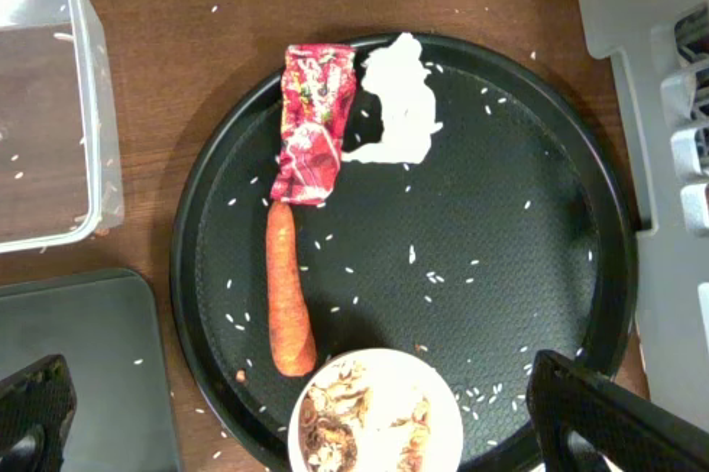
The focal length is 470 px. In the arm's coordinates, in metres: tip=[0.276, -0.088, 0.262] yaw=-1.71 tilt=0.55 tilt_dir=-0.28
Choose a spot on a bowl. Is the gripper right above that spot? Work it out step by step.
Bowl: pixel (385, 362)
Where the gripper would land: (272, 286)
Error right in the picture ≈ 0.084 m
Error up in the picture ≈ -0.055 m
Picture right, in the arm's axes = (cos(yaw), sin(yaw)) = (cos(-1.71), sin(-1.71)) = (-0.139, -0.990)
Picture up, in the arm's axes = (-sin(yaw), cos(yaw)) = (0.990, -0.139)
Move = error right × picture right + error up × picture up = 0.084 × (-0.139, -0.990) + (-0.055) × (0.990, -0.139) = (-0.066, -0.076) m
New position = tip + move = (0.276, -0.088) + (-0.066, -0.076) = (0.210, -0.164) m
Distance to move = √((-0.066)² + (-0.076)²) = 0.101 m
Lined up (within 0.02 m)? 0.101 ≥ 0.02, so no
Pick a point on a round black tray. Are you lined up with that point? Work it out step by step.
Round black tray: pixel (511, 204)
Where the gripper would land: (272, 286)
Error right in the picture ≈ 0.195 m
Error up in the picture ≈ 0.066 m
Picture right, in the arm's axes = (cos(yaw), sin(yaw)) = (cos(-1.71), sin(-1.71)) = (-0.139, -0.990)
Picture up, in the arm's axes = (-sin(yaw), cos(yaw)) = (0.990, -0.139)
Move = error right × picture right + error up × picture up = 0.195 × (-0.139, -0.990) + 0.066 × (0.990, -0.139) = (0.038, -0.202) m
New position = tip + move = (0.276, -0.088) + (0.038, -0.202) = (0.314, -0.290) m
Distance to move = √(0.038² + (-0.202)²) = 0.206 m
Lined up (within 0.02 m)? 0.206 ≥ 0.02, so no
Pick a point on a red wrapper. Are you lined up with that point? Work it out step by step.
Red wrapper: pixel (319, 80)
Where the gripper would land: (272, 286)
Error right in the picture ≈ 0.032 m
Error up in the picture ≈ 0.153 m
Picture right, in the arm's axes = (cos(yaw), sin(yaw)) = (cos(-1.71), sin(-1.71)) = (-0.139, -0.990)
Picture up, in the arm's axes = (-sin(yaw), cos(yaw)) = (0.990, -0.139)
Move = error right × picture right + error up × picture up = 0.032 × (-0.139, -0.990) + 0.153 × (0.990, -0.139) = (0.147, -0.053) m
New position = tip + move = (0.276, -0.088) + (0.147, -0.053) = (0.423, -0.141) m
Distance to move = √(0.147² + (-0.053)²) = 0.156 m
Lined up (within 0.02 m)? 0.156 ≥ 0.02, so no
